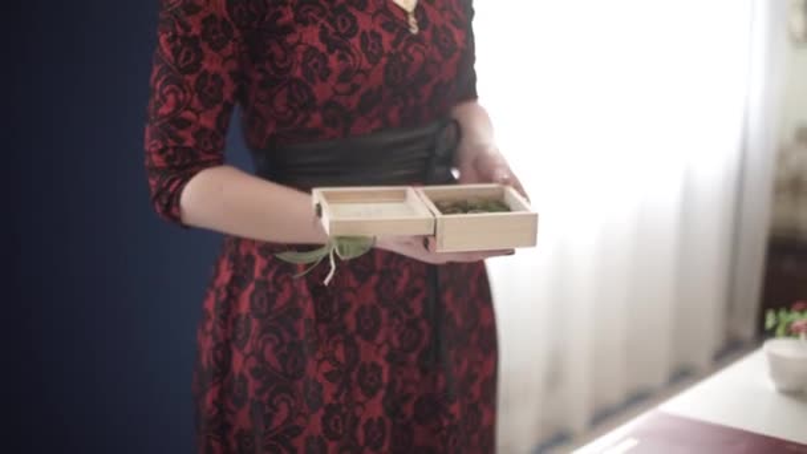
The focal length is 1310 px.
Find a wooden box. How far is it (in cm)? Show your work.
Location: (429, 217)
Edge pixels: (315, 206), (535, 225)
Apparent size = sqrt((535 - 315)**2 + (225 - 206)**2) = 221 px
Actual size ~ 25.2 cm
Depth = focal length * actual size / apparent size = 1310 * 25.2 / 221 = 149.4 cm
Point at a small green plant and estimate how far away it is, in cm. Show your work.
Location: (329, 252)
Edge pixels: (280, 259), (374, 242)
Apparent size = sqrt((374 - 280)**2 + (259 - 242)**2) = 96 px
Actual size ~ 10.6 cm
Depth = focal length * actual size / apparent size = 1310 * 10.6 / 96 = 144.6 cm
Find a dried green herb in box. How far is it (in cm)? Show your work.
Location: (471, 206)
Edge pixels: (434, 205), (507, 206)
Apparent size = sqrt((507 - 434)**2 + (206 - 205)**2) = 73 px
Actual size ~ 8.8 cm
Depth = focal length * actual size / apparent size = 1310 * 8.8 / 73 = 157.9 cm
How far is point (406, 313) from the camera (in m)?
1.724
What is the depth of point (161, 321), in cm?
219.0
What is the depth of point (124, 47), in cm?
206.0
